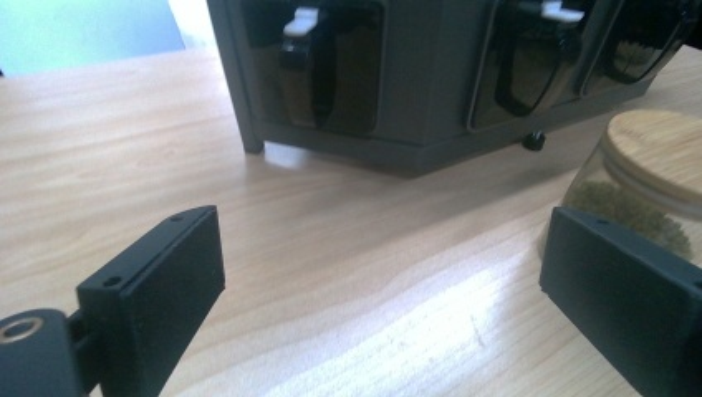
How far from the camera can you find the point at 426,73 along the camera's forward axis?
0.652ft

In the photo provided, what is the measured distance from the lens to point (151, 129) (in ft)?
1.00

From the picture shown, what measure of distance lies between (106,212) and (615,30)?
36.2cm

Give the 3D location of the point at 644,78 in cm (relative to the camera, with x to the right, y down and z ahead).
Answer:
(21.3, -8.7, 25.9)

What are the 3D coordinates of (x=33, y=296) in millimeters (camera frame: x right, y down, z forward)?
(-171, 53, 192)

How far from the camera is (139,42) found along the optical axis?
1468mm

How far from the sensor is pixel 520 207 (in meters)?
0.25

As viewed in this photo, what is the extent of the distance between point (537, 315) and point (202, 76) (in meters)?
0.37

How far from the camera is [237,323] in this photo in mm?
185

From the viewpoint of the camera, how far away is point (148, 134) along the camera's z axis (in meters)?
0.30

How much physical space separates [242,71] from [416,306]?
0.18 m

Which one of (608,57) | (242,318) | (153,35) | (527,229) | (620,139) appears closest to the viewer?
(620,139)

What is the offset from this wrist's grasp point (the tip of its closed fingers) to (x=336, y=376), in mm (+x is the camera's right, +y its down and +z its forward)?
(-16, 76, 54)

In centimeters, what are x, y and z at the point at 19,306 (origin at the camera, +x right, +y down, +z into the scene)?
(-17.5, 5.7, 18.8)

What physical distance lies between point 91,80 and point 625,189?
1.497ft

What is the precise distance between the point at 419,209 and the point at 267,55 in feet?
0.45

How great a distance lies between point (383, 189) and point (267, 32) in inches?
4.95

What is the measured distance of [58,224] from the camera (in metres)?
0.23

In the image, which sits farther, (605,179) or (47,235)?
(47,235)

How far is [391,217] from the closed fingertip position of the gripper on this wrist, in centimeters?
12.7

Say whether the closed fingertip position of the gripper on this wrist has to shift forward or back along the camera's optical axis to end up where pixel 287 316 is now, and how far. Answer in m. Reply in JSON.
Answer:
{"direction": "forward", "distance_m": 0.075}

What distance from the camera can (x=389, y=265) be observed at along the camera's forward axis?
0.698ft

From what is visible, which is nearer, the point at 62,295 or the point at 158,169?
the point at 62,295

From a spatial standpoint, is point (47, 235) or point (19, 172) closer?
point (47, 235)

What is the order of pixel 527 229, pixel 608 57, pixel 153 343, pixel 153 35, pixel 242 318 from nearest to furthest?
1. pixel 153 343
2. pixel 242 318
3. pixel 527 229
4. pixel 608 57
5. pixel 153 35

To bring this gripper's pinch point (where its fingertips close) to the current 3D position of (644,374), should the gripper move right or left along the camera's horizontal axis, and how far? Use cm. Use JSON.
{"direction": "right", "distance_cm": 4.2}

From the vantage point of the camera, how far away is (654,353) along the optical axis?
61 millimetres
